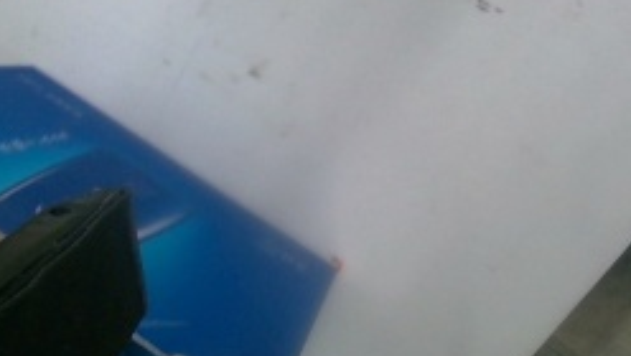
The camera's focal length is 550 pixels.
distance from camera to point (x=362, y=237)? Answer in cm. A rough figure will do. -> 36 cm.
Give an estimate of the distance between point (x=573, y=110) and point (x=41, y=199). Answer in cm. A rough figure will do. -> 29 cm.
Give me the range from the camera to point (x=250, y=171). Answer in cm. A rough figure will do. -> 37 cm.
